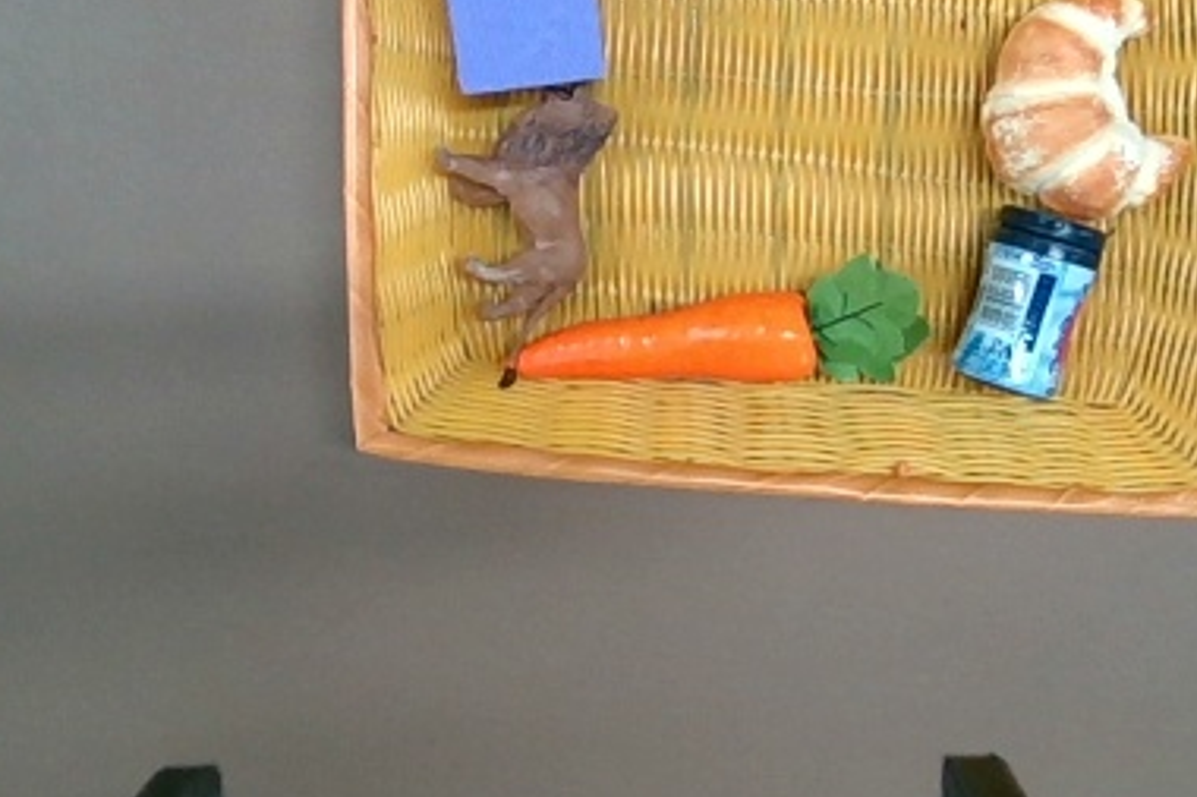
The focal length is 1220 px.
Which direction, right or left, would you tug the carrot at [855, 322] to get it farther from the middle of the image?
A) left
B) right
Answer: B)
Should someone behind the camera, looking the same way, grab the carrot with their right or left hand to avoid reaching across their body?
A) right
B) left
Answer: A)
